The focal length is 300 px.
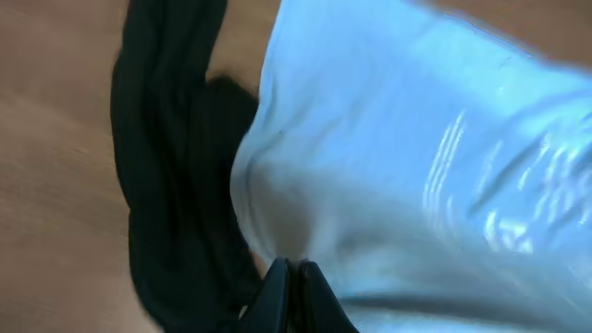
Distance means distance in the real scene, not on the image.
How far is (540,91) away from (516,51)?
59 millimetres

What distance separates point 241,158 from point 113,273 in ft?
0.726

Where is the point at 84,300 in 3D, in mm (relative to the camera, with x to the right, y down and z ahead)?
(-269, 168, 375)

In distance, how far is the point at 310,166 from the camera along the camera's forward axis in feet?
1.181

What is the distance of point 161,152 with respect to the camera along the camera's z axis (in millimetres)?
324

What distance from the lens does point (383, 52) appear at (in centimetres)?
36.5

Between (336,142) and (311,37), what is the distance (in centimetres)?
13.0

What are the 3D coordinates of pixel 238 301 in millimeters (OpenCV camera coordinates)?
(-70, 159, 355)

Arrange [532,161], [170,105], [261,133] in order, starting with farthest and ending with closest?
[532,161]
[261,133]
[170,105]

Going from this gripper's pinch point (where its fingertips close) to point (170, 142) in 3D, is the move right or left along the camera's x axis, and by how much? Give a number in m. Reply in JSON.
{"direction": "left", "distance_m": 0.137}

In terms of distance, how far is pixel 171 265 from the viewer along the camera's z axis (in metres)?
0.338

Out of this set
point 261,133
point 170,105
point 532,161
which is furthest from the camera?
point 532,161

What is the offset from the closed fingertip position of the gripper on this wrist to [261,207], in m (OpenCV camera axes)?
(-0.041, 0.014, 0.261)

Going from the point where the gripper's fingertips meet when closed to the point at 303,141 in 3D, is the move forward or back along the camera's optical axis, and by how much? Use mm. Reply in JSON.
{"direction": "forward", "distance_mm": 265}

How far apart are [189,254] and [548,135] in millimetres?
469

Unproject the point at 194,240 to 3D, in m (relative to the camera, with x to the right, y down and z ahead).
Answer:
(-0.118, 0.085, 0.344)

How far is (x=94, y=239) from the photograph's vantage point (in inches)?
14.55

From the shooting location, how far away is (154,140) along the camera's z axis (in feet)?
1.055

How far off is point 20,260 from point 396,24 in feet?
1.790

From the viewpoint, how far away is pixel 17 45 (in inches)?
13.70

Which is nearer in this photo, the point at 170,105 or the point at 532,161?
the point at 170,105

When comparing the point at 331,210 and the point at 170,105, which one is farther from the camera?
the point at 331,210

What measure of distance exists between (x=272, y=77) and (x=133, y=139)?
0.558ft

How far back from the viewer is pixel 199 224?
0.346 meters

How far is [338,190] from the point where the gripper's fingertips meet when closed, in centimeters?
27.0

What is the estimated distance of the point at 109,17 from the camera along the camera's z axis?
1.145ft
